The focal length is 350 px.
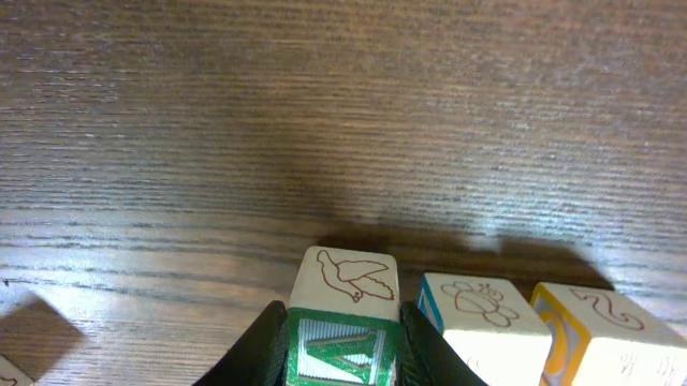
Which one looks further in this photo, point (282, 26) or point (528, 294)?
point (528, 294)

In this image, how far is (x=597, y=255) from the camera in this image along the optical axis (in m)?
0.121

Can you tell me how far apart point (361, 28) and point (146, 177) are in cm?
8.3

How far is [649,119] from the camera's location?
10.8 centimetres

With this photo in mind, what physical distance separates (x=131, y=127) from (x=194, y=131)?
0.066 feet

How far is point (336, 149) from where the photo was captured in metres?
0.111

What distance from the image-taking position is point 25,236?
0.120 metres

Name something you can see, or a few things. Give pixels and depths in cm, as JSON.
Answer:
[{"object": "green-A block", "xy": [344, 281], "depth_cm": 9.5}]

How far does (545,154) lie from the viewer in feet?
0.364

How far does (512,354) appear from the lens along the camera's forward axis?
0.092 metres

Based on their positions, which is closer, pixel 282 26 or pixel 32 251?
pixel 282 26

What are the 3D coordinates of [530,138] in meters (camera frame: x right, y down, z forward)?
(0.060, -0.017, 0.110)

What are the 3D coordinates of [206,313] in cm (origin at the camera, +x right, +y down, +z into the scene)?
(-5.0, 4.5, 12.9)

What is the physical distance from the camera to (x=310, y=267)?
0.328ft

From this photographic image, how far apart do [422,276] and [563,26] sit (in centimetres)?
8.9

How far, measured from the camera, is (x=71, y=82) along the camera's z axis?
10.6cm

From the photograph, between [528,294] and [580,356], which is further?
[528,294]

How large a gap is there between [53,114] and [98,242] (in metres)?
0.045
